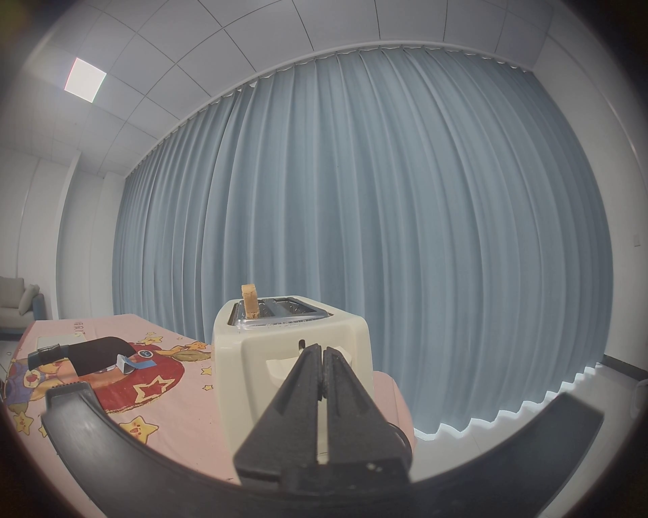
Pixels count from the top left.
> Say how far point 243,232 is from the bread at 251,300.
1023 mm
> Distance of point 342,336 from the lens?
123 mm
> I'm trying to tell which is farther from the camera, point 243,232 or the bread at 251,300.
point 243,232
